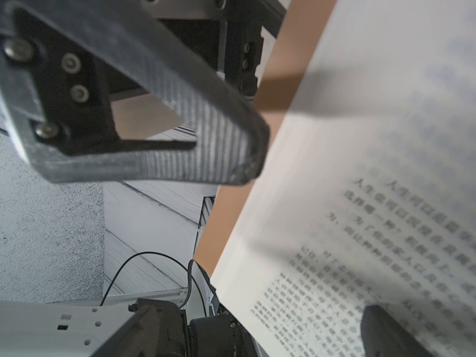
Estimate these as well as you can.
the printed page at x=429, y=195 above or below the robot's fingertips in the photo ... above
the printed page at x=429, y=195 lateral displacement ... 1.9 inches to the right
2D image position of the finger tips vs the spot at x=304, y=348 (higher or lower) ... higher
